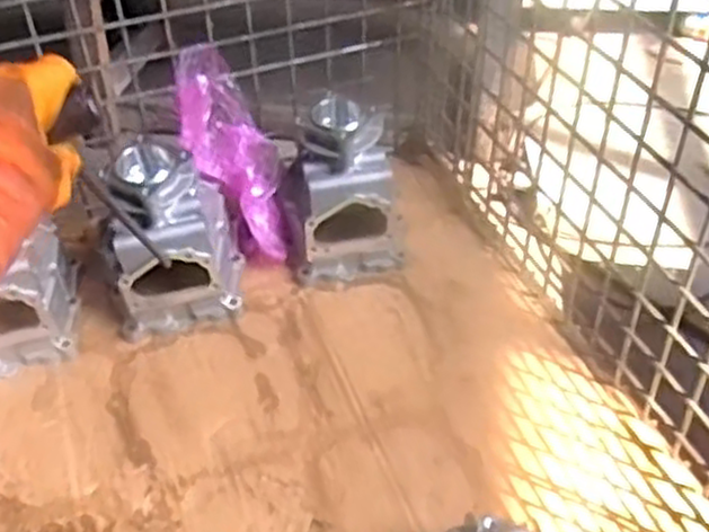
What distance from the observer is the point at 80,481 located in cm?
90.4

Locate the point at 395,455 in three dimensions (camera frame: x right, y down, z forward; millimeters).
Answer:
(44, 208, 916)

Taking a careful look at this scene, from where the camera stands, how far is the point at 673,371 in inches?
33.67

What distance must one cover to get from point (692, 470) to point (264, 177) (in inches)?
24.84

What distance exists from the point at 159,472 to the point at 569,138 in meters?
0.587

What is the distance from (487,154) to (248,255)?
1.157 ft

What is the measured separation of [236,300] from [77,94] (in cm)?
62.1

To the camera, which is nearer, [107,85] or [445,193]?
[107,85]

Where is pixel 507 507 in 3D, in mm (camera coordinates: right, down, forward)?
(157, 247, 856)

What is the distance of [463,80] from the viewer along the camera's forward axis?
1132 mm

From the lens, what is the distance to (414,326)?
1.062 meters

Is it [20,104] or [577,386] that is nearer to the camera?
[20,104]

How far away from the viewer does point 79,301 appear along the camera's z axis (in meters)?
1.105

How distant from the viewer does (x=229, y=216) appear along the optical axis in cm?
113.8

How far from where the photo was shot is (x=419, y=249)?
1.164 meters

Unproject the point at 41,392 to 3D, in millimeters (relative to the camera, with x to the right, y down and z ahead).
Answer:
(-378, 153, 996)

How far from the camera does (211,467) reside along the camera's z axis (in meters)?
0.918

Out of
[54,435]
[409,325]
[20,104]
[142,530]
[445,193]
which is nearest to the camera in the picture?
[20,104]

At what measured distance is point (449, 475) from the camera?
2.922ft

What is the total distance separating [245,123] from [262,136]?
30 millimetres

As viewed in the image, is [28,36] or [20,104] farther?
[28,36]

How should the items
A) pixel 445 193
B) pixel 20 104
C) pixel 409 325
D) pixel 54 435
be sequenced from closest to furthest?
pixel 20 104
pixel 54 435
pixel 409 325
pixel 445 193

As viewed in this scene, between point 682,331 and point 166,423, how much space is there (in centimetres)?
56.6
